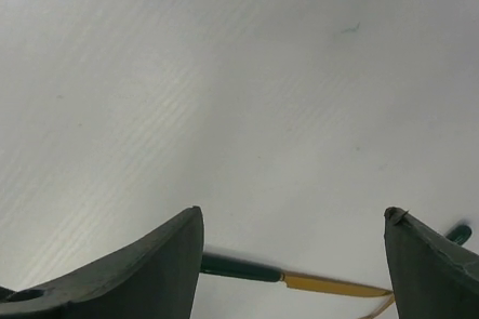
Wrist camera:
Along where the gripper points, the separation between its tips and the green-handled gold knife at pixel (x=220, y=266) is 6.7 cm.
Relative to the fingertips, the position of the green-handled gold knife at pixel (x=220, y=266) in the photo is lower.
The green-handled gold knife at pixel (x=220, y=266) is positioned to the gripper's left.
